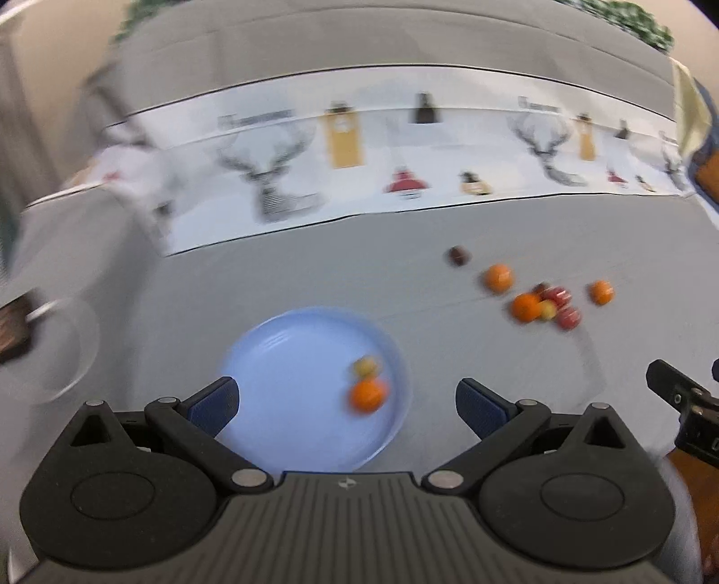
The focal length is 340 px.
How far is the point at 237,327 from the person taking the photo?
0.409 metres

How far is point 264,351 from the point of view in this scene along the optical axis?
1.221ft

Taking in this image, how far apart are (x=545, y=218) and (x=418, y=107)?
0.318 metres

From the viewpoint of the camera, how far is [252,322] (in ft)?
1.356

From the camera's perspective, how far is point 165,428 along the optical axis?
7.5 cm

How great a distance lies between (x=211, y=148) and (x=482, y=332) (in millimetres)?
538

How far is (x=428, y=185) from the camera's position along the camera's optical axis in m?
0.588

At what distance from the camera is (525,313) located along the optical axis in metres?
0.382

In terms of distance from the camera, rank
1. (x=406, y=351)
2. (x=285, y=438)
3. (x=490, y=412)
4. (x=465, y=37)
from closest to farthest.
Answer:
(x=490, y=412), (x=285, y=438), (x=406, y=351), (x=465, y=37)

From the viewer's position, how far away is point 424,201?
0.565m

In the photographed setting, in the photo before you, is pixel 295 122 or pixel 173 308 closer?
pixel 173 308

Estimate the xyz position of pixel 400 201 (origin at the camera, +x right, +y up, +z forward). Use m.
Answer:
(0.089, 0.172, 0.566)

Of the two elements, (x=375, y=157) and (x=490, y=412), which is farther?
(x=375, y=157)

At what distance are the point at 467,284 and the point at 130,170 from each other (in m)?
0.558

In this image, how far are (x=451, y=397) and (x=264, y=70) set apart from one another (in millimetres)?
599

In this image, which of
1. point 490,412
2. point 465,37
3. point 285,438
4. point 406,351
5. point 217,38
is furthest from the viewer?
point 465,37

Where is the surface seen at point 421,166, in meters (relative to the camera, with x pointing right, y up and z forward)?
(0.137, 0.255, 0.595)

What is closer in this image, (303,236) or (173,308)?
(173,308)

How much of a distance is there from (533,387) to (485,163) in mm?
474

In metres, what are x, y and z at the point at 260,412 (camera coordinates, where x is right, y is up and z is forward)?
(-0.094, -0.118, 0.328)

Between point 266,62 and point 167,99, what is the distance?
192 millimetres

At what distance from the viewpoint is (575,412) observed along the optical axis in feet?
0.985

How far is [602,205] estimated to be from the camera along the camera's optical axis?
21.85 inches
